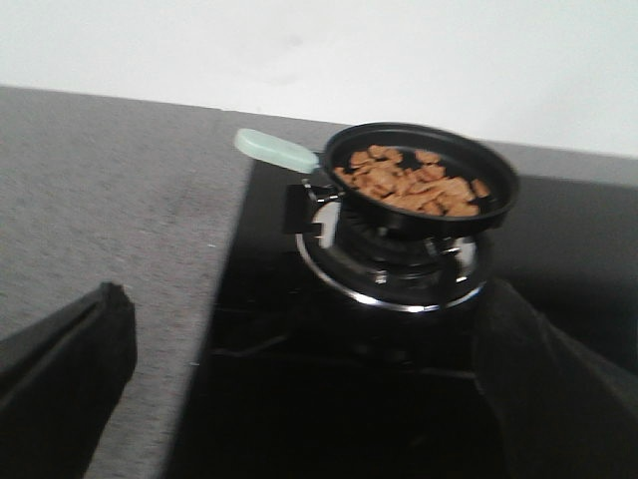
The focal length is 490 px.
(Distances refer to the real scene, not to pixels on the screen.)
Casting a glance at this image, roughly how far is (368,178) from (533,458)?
0.341 m

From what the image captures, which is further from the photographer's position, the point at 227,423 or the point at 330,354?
the point at 330,354

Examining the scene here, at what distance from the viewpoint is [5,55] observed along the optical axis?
631mm

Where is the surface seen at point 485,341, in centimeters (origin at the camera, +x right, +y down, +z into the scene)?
(3.4, 2.5, 9.9)

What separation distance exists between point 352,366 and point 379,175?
0.523 ft

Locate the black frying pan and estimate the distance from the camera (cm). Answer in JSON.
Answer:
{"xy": [424, 180], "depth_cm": 42.1}

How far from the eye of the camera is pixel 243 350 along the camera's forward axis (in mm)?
341

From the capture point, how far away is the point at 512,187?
0.395 m

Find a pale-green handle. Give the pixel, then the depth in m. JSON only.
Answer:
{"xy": [276, 150], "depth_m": 0.348}

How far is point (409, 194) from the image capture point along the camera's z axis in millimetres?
398

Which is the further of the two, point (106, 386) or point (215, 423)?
point (215, 423)

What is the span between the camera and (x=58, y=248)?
0.407 meters

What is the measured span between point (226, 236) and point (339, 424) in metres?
0.206

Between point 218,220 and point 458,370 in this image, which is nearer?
point 458,370

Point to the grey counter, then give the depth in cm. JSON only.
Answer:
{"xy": [101, 230], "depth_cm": 43.2}

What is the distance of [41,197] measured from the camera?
0.461 meters

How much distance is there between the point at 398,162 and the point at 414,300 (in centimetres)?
14.0

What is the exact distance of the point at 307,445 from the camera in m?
0.290

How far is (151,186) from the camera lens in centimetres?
49.9

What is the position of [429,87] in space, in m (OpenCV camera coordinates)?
(0.145, -0.172, 0.650)
